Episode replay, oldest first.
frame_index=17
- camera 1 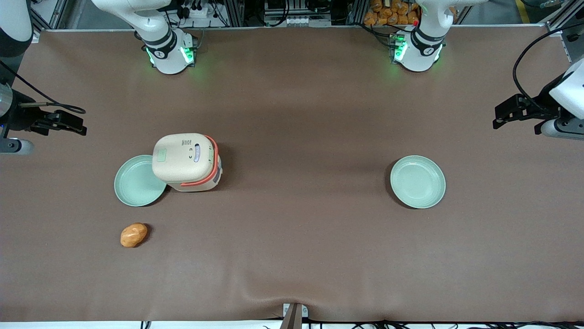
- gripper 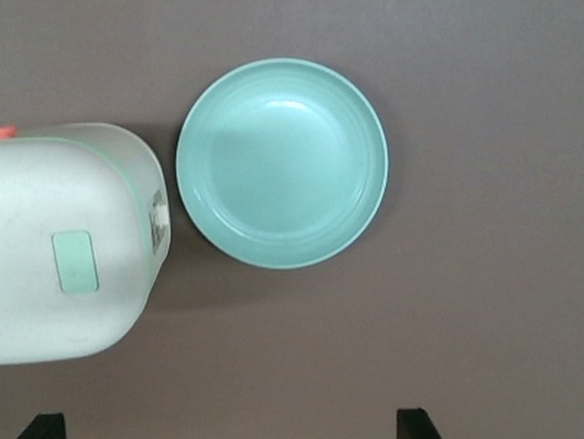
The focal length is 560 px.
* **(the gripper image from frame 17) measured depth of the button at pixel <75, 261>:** 15 inches
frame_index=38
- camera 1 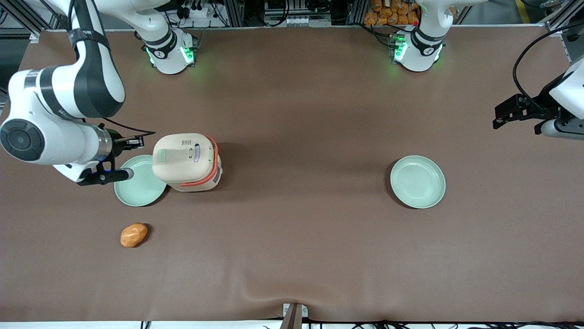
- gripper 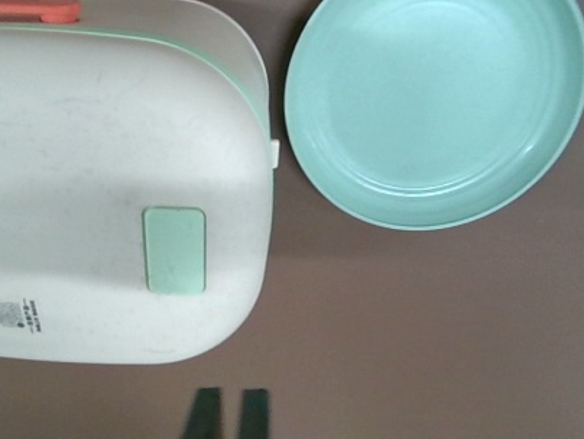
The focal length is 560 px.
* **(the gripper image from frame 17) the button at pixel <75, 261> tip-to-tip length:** 2 inches
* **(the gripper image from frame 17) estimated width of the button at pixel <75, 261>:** 1 inch
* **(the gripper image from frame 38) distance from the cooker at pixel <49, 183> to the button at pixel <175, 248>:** 2 inches
